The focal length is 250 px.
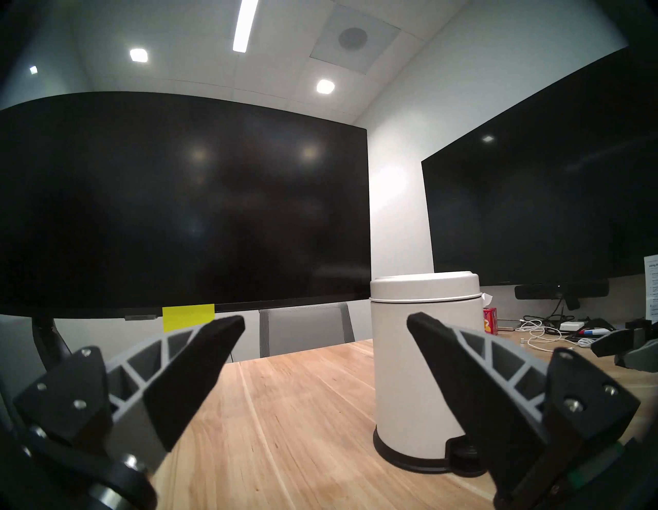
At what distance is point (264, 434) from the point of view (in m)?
0.41

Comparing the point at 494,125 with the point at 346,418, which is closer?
the point at 346,418

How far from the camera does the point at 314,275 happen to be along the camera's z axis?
458mm

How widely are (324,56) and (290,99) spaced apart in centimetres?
68.7

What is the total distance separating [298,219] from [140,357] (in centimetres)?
39.4

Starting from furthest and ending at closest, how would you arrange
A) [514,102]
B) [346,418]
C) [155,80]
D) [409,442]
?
1. [155,80]
2. [514,102]
3. [346,418]
4. [409,442]

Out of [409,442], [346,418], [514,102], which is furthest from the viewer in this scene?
[514,102]

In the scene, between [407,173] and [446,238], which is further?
[407,173]

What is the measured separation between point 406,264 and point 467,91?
1380 millimetres

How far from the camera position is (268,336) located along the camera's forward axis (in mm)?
1108

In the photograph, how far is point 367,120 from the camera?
2.80m

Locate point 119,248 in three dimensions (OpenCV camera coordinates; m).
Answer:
(-0.304, -0.007, 0.327)

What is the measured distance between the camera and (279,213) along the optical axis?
0.43m

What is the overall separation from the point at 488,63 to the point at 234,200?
76.38 inches

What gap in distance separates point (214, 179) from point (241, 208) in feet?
0.20

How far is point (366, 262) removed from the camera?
1.663 feet

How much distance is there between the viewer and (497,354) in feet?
0.24

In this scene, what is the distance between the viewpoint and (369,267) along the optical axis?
1.667ft

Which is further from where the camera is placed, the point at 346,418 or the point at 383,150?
the point at 383,150

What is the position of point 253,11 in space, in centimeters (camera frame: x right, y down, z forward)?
(-53.5, -175.4, 149.1)

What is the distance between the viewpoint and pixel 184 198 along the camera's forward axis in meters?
0.37

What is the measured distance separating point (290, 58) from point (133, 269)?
255.7 cm

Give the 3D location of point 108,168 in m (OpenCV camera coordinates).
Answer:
(-0.327, -0.127, 0.319)
